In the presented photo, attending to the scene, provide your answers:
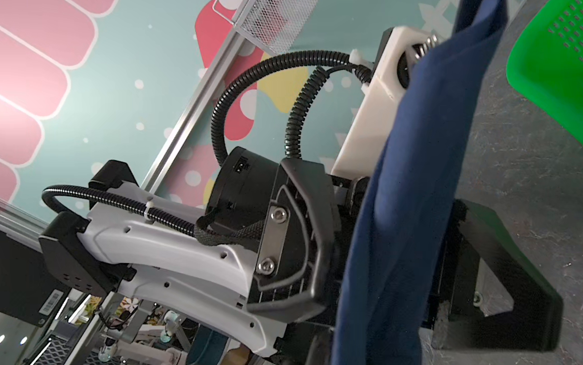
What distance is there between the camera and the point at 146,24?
656 millimetres

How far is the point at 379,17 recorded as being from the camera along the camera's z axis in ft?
2.124

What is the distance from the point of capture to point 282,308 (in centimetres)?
13.2

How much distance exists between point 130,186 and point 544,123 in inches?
19.51

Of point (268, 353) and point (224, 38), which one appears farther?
point (224, 38)

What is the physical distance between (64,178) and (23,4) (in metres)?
0.296

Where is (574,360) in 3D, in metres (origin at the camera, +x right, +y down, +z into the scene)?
(0.232, 0.137, 0.255)

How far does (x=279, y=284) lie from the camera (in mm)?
137

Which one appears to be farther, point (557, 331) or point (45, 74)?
point (45, 74)

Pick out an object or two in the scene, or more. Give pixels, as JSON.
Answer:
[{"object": "napkin", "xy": [411, 212]}]

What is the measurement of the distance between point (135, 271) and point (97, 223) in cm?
6.6

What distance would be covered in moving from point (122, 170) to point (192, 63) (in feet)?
1.142

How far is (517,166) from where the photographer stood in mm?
401

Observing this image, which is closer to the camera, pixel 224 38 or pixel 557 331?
pixel 557 331

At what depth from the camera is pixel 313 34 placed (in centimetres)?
65.7

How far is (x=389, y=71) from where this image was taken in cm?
15.5

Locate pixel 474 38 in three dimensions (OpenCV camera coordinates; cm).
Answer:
(4.0, -2.9, 6.7)

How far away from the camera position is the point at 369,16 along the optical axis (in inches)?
25.50
